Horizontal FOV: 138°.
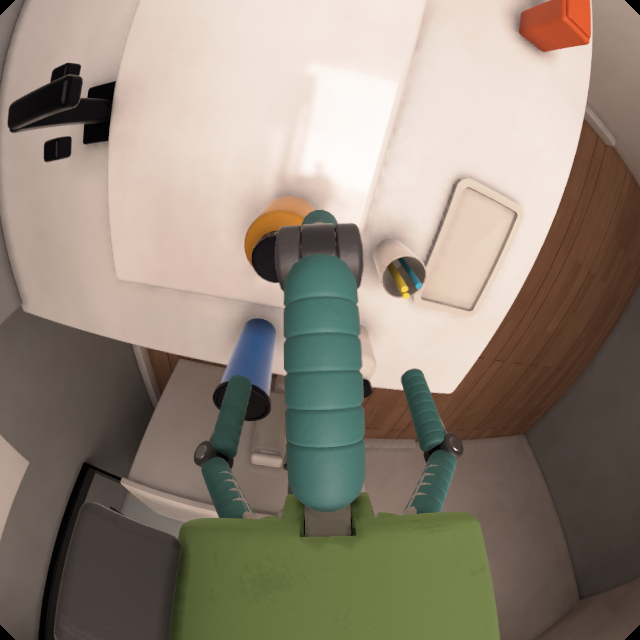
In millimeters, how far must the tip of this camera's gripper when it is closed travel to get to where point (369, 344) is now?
296

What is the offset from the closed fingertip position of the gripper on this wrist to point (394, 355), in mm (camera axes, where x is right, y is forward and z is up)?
(142, 367, -58)

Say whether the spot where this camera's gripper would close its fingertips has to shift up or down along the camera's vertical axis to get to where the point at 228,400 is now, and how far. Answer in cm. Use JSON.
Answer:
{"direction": "down", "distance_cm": 3.2}

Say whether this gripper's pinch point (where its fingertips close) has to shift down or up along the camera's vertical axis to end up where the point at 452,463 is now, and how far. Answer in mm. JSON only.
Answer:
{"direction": "down", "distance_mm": 53}

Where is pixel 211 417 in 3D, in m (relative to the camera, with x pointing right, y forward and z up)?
(-0.649, 1.432, -0.583)

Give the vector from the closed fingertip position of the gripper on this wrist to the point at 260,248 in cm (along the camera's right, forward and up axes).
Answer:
(-5.2, 8.3, 7.1)

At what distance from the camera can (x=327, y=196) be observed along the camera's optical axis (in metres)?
0.31

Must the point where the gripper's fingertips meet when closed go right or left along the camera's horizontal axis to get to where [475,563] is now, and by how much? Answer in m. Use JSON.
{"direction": "right", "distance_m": 0.027}

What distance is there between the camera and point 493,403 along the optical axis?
2.16 m

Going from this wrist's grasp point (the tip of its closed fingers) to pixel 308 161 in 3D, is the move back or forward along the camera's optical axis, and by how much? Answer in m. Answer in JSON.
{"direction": "forward", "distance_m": 0.150}

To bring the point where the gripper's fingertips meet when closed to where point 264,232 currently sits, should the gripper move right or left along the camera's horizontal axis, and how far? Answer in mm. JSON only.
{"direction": "left", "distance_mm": 53}

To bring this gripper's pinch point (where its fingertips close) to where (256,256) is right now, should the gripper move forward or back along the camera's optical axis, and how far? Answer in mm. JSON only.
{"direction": "forward", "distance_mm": 87}

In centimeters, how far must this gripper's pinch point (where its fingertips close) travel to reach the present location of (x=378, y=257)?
24.1

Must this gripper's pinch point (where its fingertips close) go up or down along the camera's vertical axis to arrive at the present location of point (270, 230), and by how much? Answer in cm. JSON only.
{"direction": "up", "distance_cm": 9.1}

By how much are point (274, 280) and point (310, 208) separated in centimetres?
11.3

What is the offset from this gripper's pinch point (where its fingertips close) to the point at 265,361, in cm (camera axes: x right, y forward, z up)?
(-8.0, 24.1, -4.9)

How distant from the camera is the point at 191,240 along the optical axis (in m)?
0.34

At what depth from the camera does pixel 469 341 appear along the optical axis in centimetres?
48.3

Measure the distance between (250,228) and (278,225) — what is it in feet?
0.10

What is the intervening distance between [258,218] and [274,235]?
3.7 centimetres
